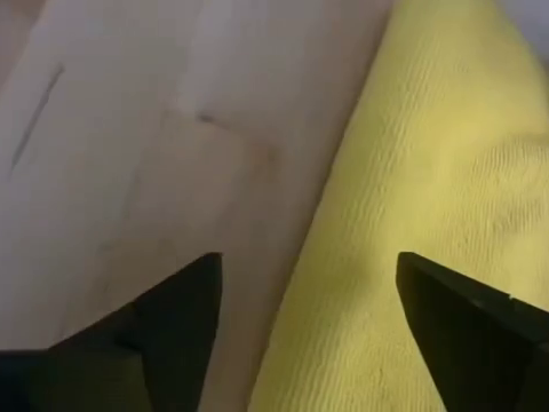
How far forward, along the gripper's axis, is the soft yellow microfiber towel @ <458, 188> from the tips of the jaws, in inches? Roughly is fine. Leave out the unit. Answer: 2
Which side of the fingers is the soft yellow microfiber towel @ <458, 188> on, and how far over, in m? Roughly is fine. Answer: right by 0.06
